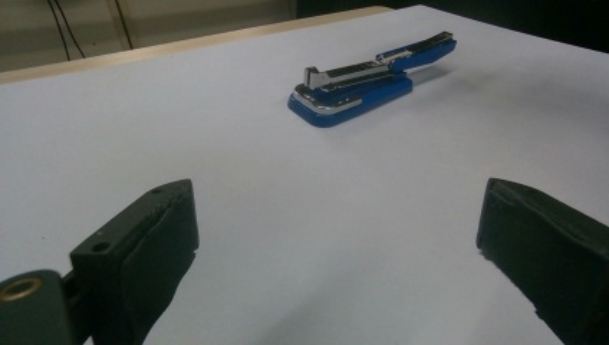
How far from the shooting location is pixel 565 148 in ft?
0.873

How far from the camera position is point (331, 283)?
162 mm

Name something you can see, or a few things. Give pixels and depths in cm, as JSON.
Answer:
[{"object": "stapler", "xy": [366, 82], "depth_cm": 29.7}]

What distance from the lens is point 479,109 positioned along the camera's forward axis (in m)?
0.309

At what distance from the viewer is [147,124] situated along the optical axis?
0.262 metres

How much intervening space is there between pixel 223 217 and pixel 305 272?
0.062 metres

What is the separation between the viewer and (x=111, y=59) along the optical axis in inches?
16.10

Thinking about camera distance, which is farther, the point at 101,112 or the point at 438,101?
the point at 438,101

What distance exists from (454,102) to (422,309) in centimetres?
23.6

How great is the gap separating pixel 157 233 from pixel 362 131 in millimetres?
220

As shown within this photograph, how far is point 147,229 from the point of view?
7.0 centimetres

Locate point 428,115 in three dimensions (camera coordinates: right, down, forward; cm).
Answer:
(11.8, -5.4, 29.6)

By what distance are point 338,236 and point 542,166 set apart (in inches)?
7.29

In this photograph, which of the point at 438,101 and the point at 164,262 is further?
the point at 438,101

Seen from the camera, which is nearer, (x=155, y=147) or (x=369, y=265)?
(x=369, y=265)

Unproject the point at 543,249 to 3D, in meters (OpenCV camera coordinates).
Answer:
(0.053, 0.017, 0.069)

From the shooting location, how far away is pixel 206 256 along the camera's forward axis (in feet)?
0.559

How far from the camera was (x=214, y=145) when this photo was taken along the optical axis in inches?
9.62
